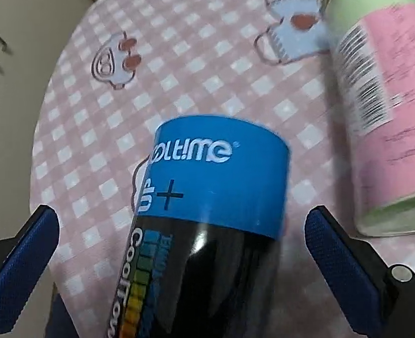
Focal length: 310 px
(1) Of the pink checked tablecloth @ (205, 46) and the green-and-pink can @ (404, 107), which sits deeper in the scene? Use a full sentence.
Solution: In this photo, of the pink checked tablecloth @ (205, 46) and the green-and-pink can @ (404, 107), the more distant one is the pink checked tablecloth.
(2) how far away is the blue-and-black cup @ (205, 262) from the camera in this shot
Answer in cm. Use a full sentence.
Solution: The blue-and-black cup @ (205, 262) lies at roughly 9.4 centimeters from the camera.
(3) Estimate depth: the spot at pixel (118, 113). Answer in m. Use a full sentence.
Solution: Relative to the camera, the spot at pixel (118, 113) sits at a depth of 0.215 meters.
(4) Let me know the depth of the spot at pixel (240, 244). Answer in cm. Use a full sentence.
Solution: Relative to the camera, the spot at pixel (240, 244) sits at a depth of 9.8 centimeters.
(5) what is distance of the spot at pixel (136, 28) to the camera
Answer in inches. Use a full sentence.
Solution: The spot at pixel (136, 28) lies at roughly 9.8 inches from the camera.
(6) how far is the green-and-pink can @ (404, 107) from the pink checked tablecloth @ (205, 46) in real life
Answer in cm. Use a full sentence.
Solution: The 3D distance between the pink checked tablecloth @ (205, 46) and the green-and-pink can @ (404, 107) comes to 15.9 centimeters.
